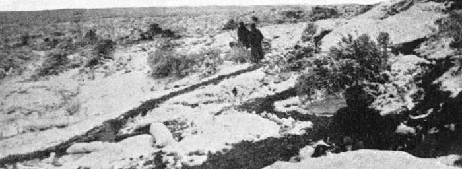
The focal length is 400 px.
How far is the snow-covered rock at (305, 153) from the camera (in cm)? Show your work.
Edges: (298, 152), (314, 152)
Physical size ≈ 27.8 cm
Apparent size = 314 - 298 = 16 px
Distance from the camera = focal length × physical size / apparent size = 400 × 27.8 / 16 = 695.0 cm
